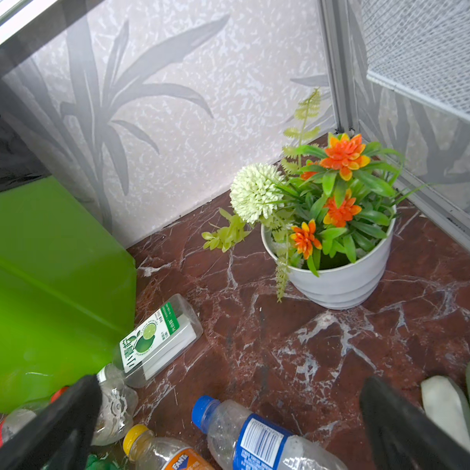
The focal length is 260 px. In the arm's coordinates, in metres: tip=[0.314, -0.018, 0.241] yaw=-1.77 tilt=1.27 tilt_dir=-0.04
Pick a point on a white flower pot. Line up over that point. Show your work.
White flower pot: at (344, 286)
Spot straight below the gripper: (326, 455)
Offset right in the picture ≈ 0.055 m
Offset up in the picture ≈ 0.114 m
Picture right, in the arm's axes = (cos(yaw), sin(yaw)) = (cos(-1.77), sin(-1.77)) = (-0.198, -0.980)
Picture up, in the arm's axes = (-sin(yaw), cos(yaw)) = (0.980, -0.198)
Move = offset right × picture right + offset up × picture up = 0.055 × (-0.198, -0.980) + 0.114 × (0.980, -0.198) = (0.101, -0.076) m
Target = tip + move = (0.314, -0.018) + (0.101, -0.076) = (0.415, -0.094) m
Distance to move = √(0.101² + (-0.076)²) = 0.126 m
Lined up to begin with (within 0.02 m)? 0.126 ≥ 0.02, so no
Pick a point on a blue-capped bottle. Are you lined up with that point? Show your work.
Blue-capped bottle: at (248, 443)
Spot straight below the gripper: (326, 455)
Offset right in the picture ≈ -0.065 m
Offset up in the picture ≈ 0.011 m
Picture right, in the arm's axes = (cos(yaw), sin(yaw)) = (cos(-1.77), sin(-1.77)) = (-0.198, -0.980)
Picture up, in the arm's axes = (-sin(yaw), cos(yaw)) = (0.980, -0.198)
Move = offset right × picture right + offset up × picture up = -0.065 × (-0.198, -0.980) + 0.011 × (0.980, -0.198) = (0.024, 0.062) m
Target = tip + move = (0.314, -0.018) + (0.024, 0.062) = (0.338, 0.044) m
Distance to move = √(0.024² + 0.062²) = 0.066 m
Lined up (within 0.02 m)? 0.066 ≥ 0.02, so no
